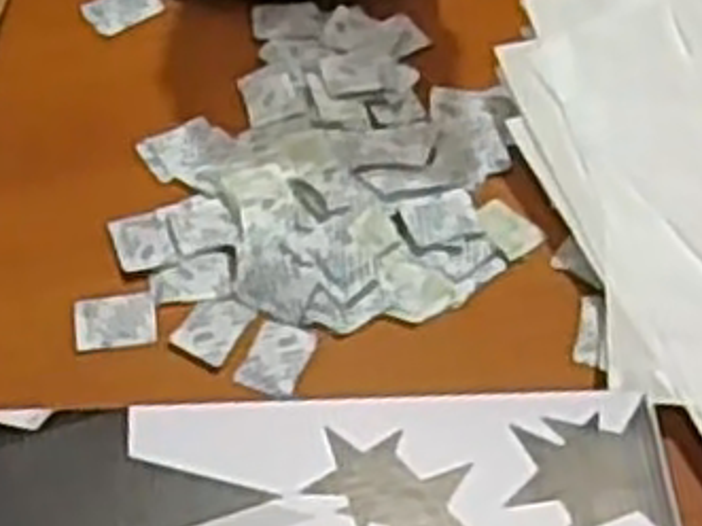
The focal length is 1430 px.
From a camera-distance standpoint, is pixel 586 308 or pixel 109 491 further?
pixel 586 308

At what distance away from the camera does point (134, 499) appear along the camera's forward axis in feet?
1.76

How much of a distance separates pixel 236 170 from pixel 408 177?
0.294ft

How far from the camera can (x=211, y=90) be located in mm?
798

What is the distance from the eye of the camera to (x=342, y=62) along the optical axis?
0.79 m

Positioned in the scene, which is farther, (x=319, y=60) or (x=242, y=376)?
(x=319, y=60)

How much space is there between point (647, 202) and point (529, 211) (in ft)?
0.20

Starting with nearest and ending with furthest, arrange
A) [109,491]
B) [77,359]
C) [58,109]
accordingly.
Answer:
[109,491] < [77,359] < [58,109]

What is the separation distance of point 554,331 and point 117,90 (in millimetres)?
278

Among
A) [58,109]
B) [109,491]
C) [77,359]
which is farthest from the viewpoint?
[58,109]

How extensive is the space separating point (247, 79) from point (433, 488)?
1.074 ft

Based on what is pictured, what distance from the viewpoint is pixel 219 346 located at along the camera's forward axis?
0.69 meters

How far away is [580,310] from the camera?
72.0 cm

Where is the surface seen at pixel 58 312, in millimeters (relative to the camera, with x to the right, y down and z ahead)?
(-144, 25, 698)

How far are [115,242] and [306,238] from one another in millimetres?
98

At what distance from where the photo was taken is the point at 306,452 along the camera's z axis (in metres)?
0.55

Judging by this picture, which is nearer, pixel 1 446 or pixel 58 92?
pixel 1 446

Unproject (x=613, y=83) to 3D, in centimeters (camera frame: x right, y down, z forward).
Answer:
(13.8, -9.4, 76.5)

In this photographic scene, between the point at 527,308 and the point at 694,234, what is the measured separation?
0.09m

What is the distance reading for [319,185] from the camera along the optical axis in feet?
2.41

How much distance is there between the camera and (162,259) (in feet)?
2.36

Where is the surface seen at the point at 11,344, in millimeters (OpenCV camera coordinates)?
(-163, 39, 678)

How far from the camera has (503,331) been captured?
709mm
